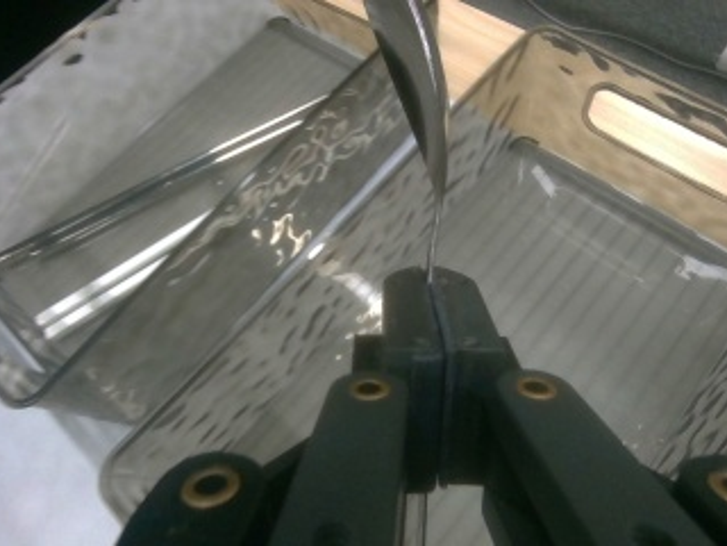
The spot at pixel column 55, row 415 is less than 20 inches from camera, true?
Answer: Yes.
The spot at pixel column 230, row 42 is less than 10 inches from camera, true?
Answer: No.
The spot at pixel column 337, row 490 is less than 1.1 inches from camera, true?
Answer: No.
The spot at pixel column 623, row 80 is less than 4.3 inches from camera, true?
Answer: No.
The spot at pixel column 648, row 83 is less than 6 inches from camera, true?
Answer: No.
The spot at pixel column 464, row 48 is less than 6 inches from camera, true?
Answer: No.
